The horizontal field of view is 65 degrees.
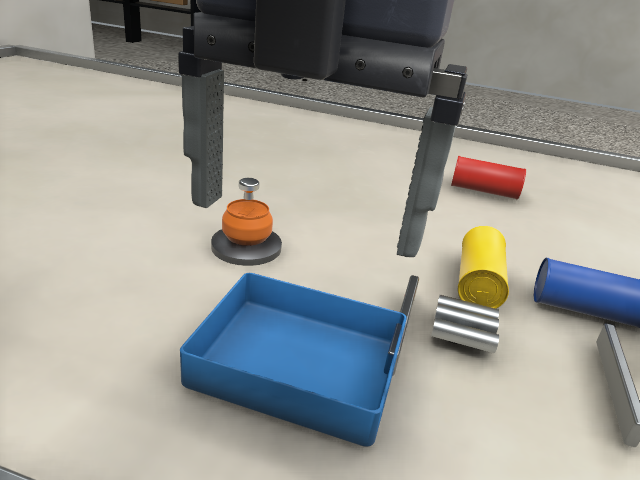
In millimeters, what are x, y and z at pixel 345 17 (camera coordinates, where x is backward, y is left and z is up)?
(-211, -11, 93)

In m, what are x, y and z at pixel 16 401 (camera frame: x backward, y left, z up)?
(-0.451, 0.270, -0.144)

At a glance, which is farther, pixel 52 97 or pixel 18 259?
pixel 52 97

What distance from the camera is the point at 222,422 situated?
0.455 metres

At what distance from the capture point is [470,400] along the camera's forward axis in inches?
20.08

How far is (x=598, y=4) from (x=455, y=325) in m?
6.679

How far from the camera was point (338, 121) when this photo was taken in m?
1.351

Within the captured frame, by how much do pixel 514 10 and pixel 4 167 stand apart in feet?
21.338

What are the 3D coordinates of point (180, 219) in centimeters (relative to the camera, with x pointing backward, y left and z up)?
(-78.0, 21.5, 3.2)

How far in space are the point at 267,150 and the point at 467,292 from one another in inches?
23.55

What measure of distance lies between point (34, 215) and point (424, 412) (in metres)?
0.613

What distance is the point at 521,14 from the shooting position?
239.38 inches

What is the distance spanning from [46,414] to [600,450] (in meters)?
0.502

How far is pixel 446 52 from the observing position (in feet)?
21.357

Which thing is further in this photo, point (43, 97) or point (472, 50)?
point (472, 50)

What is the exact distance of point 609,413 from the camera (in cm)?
51.4

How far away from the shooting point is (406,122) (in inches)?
53.19

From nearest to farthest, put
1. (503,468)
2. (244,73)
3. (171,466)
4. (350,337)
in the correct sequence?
(171,466)
(503,468)
(350,337)
(244,73)

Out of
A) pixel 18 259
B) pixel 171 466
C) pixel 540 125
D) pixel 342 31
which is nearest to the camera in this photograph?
pixel 342 31

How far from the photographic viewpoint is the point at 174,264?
0.670 metres

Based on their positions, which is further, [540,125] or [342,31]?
[540,125]

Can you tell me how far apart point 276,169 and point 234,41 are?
2.544 feet

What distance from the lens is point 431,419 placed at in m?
0.483
